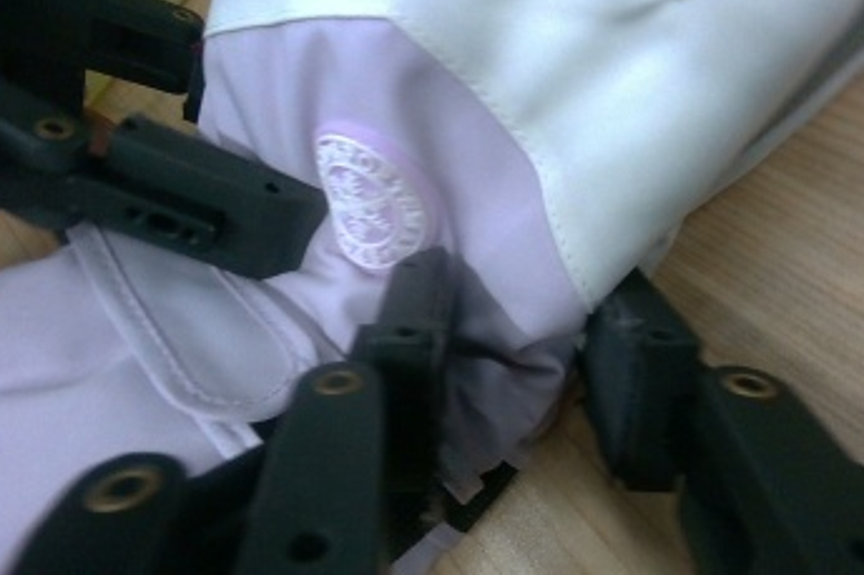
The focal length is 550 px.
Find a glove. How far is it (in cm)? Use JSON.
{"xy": [513, 114], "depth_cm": 8.1}
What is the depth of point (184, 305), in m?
0.098
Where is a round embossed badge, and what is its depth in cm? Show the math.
Position in the image: (380, 222)
Opposite edges: (331, 208), (411, 185)
Size in the image = √((411 - 331)² + (208 - 185)²) = 83 px
Actual size ≈ 1.5 cm
Depth = focal length · actual size / size in the image = 550 · 1.5 / 83 = 9.9 cm
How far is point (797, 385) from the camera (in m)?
0.101
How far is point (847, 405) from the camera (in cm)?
9.7
